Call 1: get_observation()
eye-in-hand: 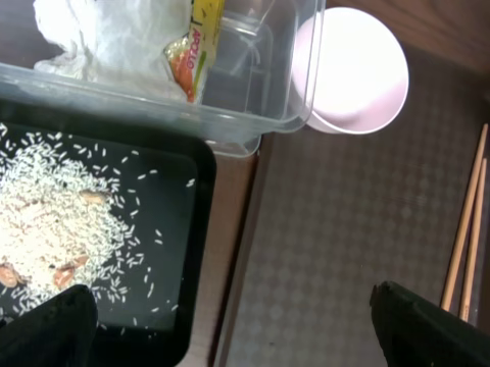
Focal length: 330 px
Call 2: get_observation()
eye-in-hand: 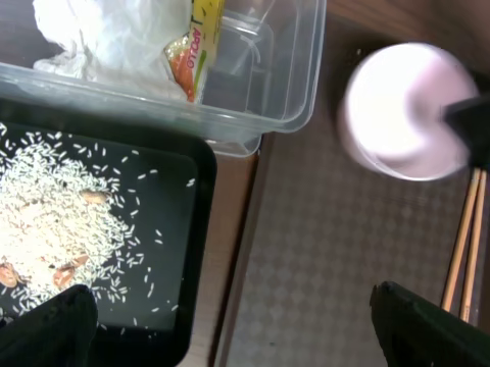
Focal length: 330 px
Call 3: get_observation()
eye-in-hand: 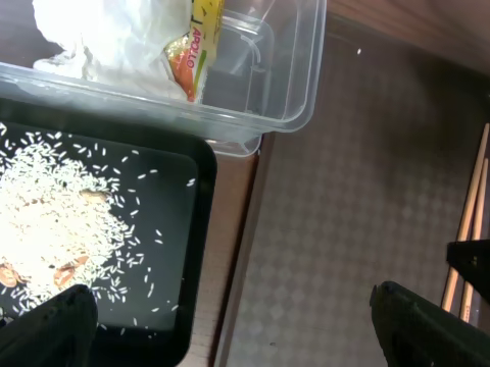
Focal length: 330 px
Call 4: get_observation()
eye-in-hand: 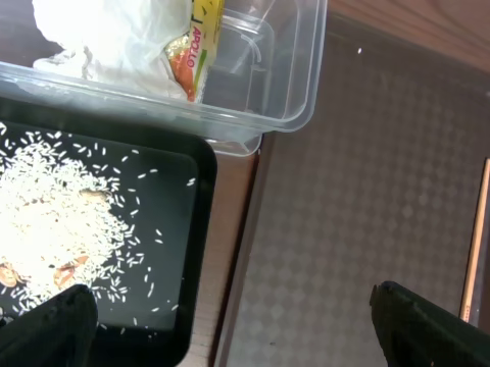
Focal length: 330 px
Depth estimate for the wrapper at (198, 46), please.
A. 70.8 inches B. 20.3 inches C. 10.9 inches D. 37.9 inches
C
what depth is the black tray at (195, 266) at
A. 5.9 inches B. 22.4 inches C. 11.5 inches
C
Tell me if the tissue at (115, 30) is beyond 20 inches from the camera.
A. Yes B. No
B
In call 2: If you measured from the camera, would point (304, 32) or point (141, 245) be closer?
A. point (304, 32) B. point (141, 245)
A
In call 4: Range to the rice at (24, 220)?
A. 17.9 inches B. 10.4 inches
B
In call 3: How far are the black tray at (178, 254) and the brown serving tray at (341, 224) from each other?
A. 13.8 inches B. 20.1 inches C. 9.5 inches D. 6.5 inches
D
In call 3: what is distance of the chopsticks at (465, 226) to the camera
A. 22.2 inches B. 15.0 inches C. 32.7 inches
B
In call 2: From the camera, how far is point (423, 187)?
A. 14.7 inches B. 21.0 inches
A
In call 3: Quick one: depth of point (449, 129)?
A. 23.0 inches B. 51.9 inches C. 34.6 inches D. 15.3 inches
D
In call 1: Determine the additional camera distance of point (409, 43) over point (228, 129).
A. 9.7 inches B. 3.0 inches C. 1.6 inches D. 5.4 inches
D
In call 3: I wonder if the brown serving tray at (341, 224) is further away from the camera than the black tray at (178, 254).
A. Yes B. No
A
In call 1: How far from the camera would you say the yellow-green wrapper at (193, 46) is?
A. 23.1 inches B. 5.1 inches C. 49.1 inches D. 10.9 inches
D
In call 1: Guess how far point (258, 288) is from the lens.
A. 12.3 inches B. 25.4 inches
A
